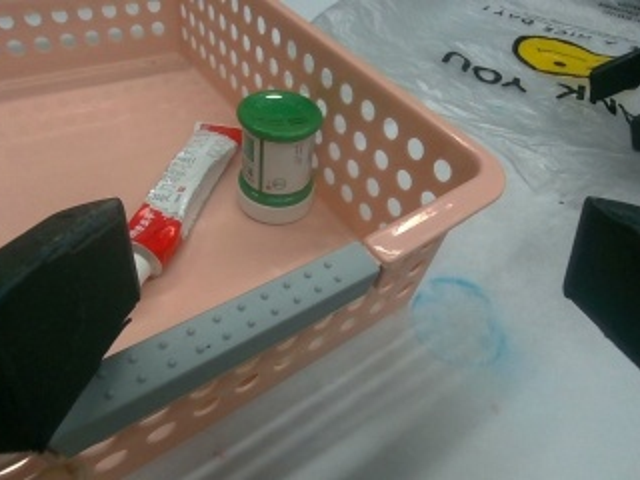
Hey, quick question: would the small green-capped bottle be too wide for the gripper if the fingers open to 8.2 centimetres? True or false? False.
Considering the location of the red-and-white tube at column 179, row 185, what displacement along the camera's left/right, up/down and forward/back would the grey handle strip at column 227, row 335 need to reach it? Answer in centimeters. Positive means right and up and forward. (-5.2, +4.8, +12.0)
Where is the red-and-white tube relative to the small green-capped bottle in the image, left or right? left
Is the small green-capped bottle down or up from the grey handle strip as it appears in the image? up
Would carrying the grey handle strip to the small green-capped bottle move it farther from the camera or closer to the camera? farther
